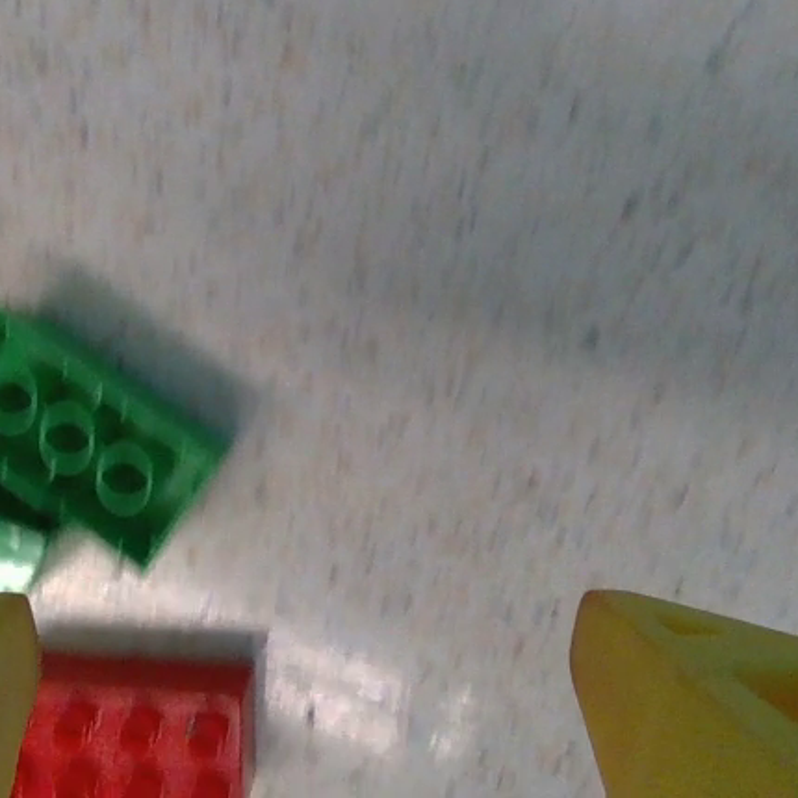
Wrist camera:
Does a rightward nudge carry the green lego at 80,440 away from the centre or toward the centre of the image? toward the centre
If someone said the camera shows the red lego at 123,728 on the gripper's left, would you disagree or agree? agree
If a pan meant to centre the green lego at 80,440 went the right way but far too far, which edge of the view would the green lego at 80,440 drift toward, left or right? right
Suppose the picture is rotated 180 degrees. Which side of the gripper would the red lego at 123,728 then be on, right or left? right
